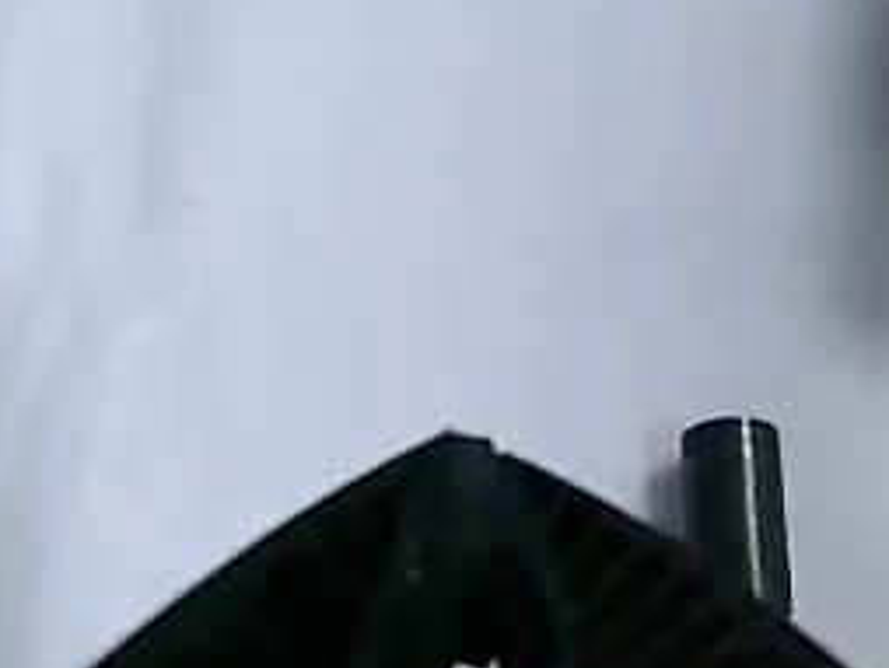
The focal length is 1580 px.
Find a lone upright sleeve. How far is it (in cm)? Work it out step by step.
Pixel: (733, 512)
Edges: (683, 522), (784, 515)
Size in pixels = sqrt((784 - 683)**2 + (522 - 515)**2) = 101 px
True size ~ 1.8 cm
Depth = focal length * true size / size in pixels = 1580 * 1.8 / 101 = 28.2 cm
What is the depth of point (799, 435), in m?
0.300
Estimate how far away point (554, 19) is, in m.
0.347
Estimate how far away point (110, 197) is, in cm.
32.8
